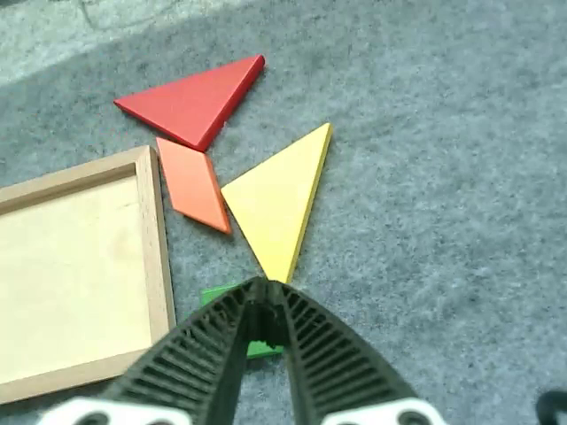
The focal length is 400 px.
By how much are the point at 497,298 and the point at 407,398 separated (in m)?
0.11

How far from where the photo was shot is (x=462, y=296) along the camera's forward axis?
17.5 cm

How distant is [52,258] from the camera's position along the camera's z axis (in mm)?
222

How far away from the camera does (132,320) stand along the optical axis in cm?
19.5

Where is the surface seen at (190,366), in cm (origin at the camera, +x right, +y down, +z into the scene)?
(-2.2, 3.3, 8.7)

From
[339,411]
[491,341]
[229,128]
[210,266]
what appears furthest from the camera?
[229,128]

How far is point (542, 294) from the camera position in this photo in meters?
0.17

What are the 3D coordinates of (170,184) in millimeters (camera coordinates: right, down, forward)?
(-68, -15, 220)

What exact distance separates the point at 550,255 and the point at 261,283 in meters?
0.13

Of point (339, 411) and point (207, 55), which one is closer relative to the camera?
point (339, 411)

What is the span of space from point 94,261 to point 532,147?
0.749ft

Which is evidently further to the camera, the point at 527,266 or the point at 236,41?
the point at 236,41

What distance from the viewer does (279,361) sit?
0.18 meters

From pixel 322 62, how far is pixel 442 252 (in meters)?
0.13

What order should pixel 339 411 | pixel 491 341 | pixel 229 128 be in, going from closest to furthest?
pixel 339 411 < pixel 491 341 < pixel 229 128

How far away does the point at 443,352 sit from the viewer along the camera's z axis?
0.17 meters

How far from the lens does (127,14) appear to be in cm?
28.0

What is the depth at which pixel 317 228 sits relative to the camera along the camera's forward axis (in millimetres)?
199

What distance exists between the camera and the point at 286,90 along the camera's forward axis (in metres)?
0.23

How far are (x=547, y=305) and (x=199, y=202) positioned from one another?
0.17 metres

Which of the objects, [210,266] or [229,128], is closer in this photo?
[210,266]

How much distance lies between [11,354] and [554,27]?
1.086 feet

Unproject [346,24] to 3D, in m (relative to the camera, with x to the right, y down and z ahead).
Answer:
(0.031, -0.112, 0.238)
